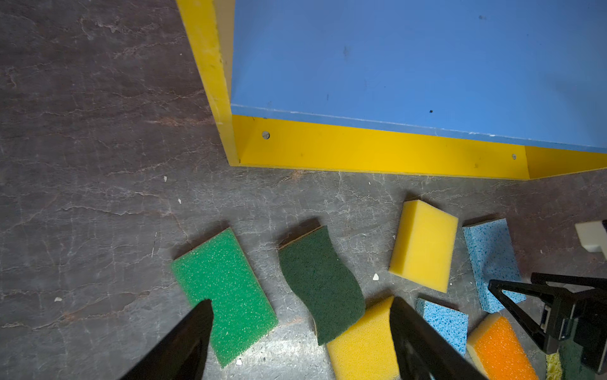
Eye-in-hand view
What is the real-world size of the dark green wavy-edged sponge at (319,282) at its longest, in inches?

approx. 4.5 inches

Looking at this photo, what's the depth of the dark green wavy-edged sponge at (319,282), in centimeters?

approx. 24.6 centimeters

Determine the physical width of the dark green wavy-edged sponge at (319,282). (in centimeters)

approx. 6.8 centimeters

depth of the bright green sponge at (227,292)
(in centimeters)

approx. 22.7 centimeters

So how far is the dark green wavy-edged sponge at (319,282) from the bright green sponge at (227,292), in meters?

approx. 0.102 meters

